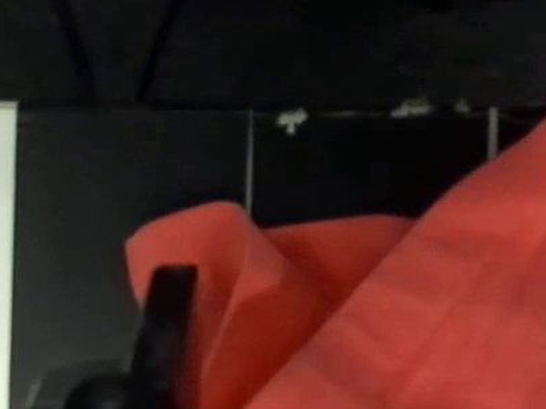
Input: What distance is the point at (x=182, y=221) from the camera at (millimetres)? Just the number.
Output: 202
Input: The point at (x=518, y=16) nearer to the lens than the point at (x=377, y=218)?
Output: No.
Input: Checking: how far is the point at (x=518, y=16) from the point at (x=324, y=50) (millimetres)? Just the number.
Output: 195
Input: I need to know which of the point at (x=507, y=285) and the point at (x=327, y=12) is farther from the camera.
Output: point at (x=327, y=12)
Input: Compute the depth of the point at (x=16, y=68) in camera coordinates. (in millimetres) Just the number.
Output: 1050
Input: How far back from the lens is the point at (x=324, y=50) (millimetres)? Just the number.
Output: 1003
